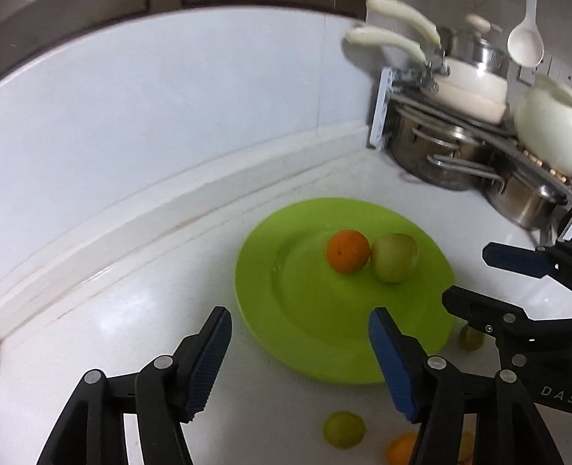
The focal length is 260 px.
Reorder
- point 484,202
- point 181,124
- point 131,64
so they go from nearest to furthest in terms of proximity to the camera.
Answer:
point 131,64 < point 181,124 < point 484,202

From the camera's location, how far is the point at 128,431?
138mm

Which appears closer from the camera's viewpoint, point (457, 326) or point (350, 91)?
point (457, 326)

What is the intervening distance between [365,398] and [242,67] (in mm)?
352

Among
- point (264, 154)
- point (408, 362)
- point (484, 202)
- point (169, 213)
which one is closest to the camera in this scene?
point (408, 362)

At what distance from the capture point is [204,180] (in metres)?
0.306

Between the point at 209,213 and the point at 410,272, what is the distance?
0.817ft

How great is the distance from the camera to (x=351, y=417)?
142 mm

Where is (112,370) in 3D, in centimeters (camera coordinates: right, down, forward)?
(-16.1, 12.2, 17.6)

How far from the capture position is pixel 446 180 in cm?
37.6

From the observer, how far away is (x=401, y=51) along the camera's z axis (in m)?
0.401

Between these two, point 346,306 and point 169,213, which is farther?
point 169,213

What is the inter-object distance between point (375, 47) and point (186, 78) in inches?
13.01

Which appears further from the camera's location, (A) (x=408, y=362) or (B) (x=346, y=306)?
(B) (x=346, y=306)

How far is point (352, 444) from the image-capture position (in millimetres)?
132

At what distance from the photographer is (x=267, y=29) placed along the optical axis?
24.2cm

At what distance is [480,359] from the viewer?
0.180m

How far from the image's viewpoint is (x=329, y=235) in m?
0.294

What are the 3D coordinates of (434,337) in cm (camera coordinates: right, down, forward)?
(12.8, 9.0, 18.6)

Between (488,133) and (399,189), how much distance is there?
0.580 ft

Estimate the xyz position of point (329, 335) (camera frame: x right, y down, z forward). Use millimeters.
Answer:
(36, 86, 206)

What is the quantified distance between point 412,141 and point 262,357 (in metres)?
0.387

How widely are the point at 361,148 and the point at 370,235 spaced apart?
0.251 meters
